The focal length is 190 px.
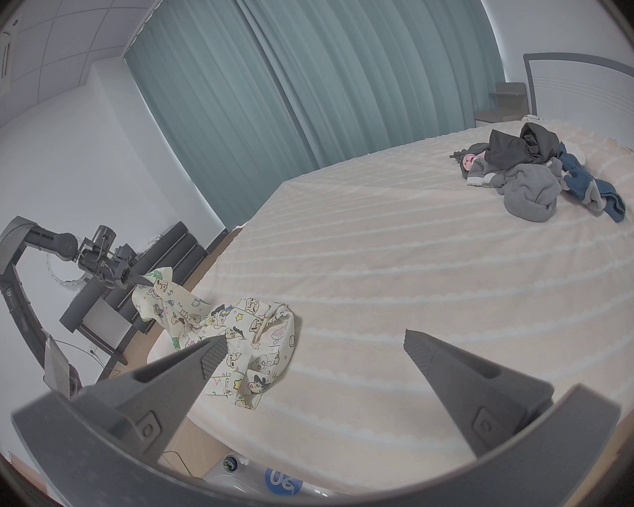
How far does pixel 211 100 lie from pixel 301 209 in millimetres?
1630

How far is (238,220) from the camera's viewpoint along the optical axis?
237.9 centimetres

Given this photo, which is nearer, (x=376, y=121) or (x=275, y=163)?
(x=376, y=121)

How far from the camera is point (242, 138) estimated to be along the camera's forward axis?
1573 millimetres

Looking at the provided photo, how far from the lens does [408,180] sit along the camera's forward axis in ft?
2.189

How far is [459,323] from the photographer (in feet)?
0.854

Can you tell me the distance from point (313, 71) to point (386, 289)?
1.595 m

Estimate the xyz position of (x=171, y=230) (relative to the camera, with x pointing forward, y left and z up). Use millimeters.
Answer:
(1817, 1665, 244)

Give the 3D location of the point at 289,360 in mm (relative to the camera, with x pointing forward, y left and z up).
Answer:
(334, 51, -205)

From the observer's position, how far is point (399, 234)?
47.7 cm

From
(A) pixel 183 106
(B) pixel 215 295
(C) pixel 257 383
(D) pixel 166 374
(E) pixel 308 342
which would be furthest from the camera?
(A) pixel 183 106

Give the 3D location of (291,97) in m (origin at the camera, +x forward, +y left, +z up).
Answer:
(1.203, 0.193, 1.223)

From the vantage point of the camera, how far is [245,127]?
1.490 metres

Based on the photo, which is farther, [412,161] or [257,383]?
[412,161]

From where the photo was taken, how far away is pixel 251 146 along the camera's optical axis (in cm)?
162.3

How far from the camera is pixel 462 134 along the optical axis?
0.821 meters

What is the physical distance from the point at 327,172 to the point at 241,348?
45.15 inches

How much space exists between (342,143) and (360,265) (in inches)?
52.57

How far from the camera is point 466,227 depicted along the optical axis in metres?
0.390

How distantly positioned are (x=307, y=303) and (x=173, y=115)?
249.9 cm

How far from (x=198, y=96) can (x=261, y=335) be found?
2211mm

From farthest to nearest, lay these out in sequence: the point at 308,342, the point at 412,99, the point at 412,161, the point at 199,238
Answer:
the point at 199,238
the point at 412,99
the point at 412,161
the point at 308,342

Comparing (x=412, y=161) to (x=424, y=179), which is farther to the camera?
(x=412, y=161)
